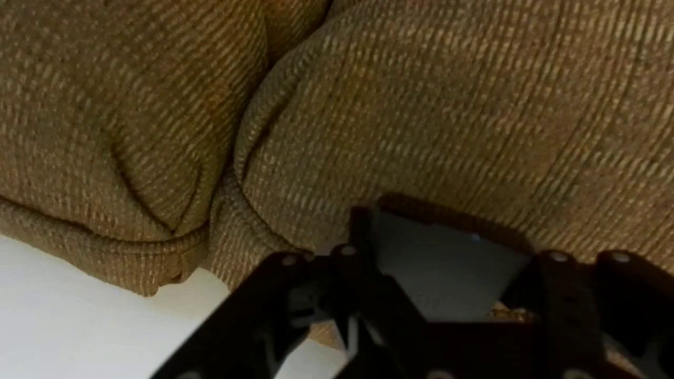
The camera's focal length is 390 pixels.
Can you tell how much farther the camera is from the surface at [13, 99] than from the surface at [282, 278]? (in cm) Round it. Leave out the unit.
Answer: 4
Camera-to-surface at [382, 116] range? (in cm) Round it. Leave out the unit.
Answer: 16
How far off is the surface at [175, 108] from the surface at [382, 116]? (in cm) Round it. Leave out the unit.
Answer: 9
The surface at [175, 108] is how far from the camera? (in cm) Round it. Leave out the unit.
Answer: 16
